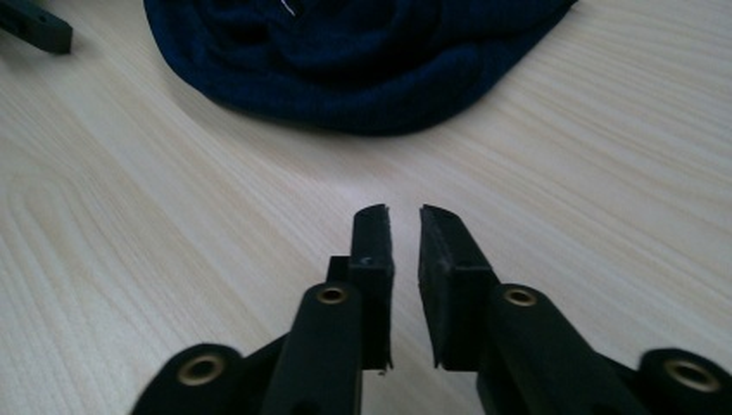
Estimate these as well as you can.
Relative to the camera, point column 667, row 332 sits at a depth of 5.0 inches.
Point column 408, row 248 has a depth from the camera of 5.9 inches.
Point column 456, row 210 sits 6.2 inches from the camera.
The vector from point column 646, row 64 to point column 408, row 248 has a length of 6.6 inches.
